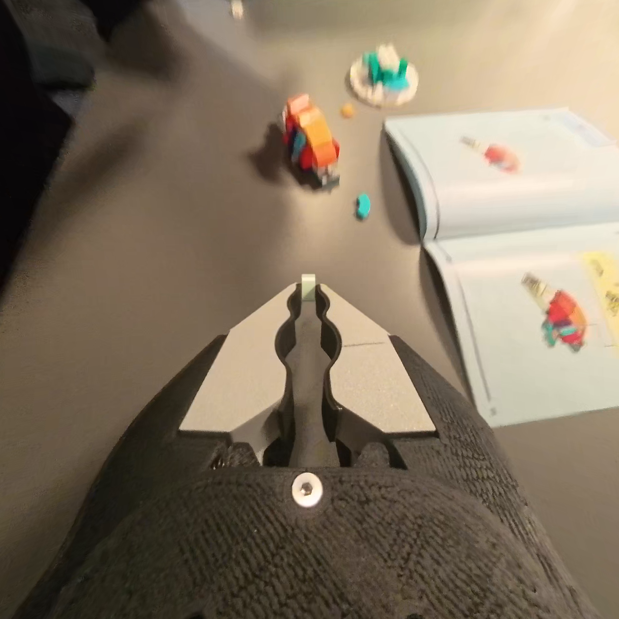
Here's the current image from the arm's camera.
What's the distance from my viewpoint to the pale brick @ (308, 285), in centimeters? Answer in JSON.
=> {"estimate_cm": 14.7}
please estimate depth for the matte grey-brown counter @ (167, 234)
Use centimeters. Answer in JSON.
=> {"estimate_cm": 18.5}
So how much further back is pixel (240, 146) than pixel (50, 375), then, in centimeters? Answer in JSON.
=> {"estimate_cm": 6.3}
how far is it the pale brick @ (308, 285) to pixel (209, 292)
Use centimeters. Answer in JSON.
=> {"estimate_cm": 7.0}
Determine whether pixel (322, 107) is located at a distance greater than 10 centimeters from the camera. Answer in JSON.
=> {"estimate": true}
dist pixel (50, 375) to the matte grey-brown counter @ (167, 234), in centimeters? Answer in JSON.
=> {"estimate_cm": 10.9}
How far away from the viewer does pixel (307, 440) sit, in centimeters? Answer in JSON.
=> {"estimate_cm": 14.5}
